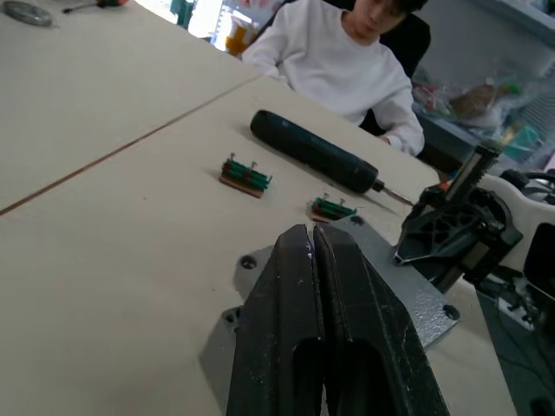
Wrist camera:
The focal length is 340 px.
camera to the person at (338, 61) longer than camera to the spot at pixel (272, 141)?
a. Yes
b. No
a. Yes
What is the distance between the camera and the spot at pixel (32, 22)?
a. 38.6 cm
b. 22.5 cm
a. 38.6 cm
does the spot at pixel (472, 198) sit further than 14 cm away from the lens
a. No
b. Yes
b. Yes
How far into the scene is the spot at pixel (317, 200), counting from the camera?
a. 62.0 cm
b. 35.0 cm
b. 35.0 cm
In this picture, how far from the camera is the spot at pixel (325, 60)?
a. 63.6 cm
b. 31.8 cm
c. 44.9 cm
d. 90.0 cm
d. 90.0 cm
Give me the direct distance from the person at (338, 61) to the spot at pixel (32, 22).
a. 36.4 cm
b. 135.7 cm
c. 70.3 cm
c. 70.3 cm
